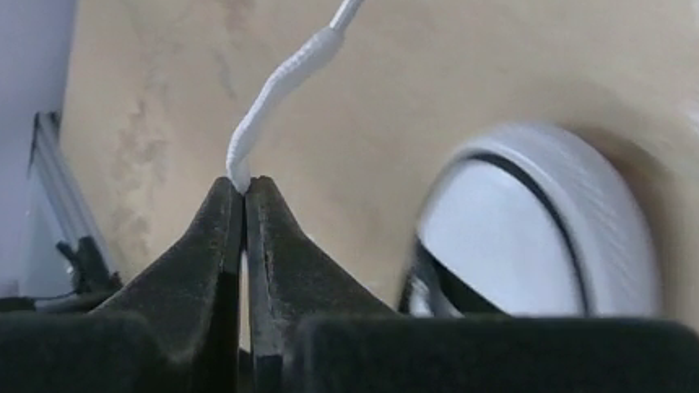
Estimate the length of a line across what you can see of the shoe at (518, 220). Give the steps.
Real span ≈ 7.3 cm
Edges: (420, 220), (642, 220)
Span in pixels = 642 - 420 = 222 px
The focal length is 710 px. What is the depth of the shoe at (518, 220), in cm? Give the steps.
Distance from the camera = focal length × real span / span in pixels = 710 × 7.3 / 222 = 23.3 cm
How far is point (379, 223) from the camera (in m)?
0.333
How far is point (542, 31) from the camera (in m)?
0.253
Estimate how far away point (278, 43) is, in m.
0.397
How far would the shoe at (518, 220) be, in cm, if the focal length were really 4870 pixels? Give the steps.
Distance from the camera = focal length × real span / span in pixels = 4870 × 7.3 / 222 = 160.1 cm
